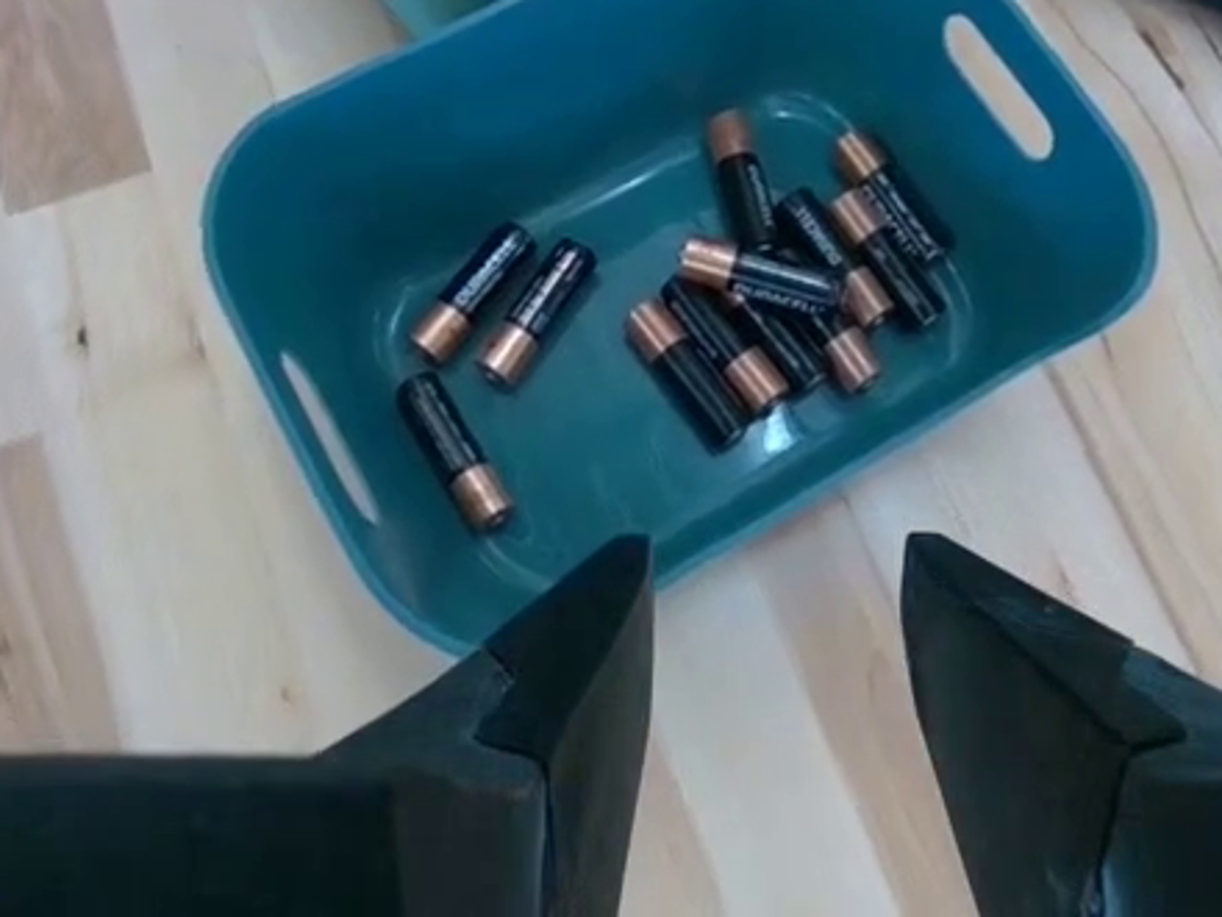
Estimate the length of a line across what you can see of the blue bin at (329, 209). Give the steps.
Real size: about 20.4 cm
Edges: (287, 433), (1055, 56)
Size in pixels = sqrt((1055 - 287)^2 + (433 - 56)^2) = 856 px
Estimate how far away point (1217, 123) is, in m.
0.316
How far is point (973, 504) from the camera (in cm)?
27.5
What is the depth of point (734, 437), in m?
0.264
